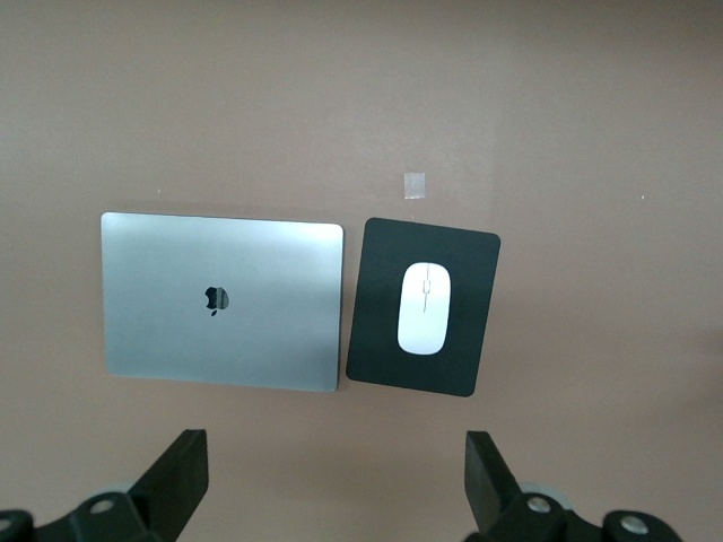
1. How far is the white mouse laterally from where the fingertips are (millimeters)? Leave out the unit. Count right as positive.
83
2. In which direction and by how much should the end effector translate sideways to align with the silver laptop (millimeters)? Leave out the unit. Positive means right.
-176
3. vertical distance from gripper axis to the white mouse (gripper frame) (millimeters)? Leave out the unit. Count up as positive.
19
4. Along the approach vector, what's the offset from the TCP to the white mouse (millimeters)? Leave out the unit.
371
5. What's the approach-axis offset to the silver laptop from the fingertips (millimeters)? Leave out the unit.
378
